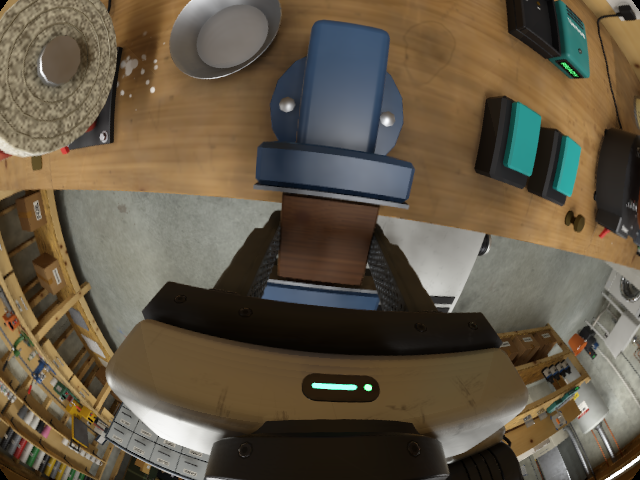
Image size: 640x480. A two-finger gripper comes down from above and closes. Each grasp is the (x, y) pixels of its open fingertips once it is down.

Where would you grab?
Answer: [[566, 231], [575, 206]]

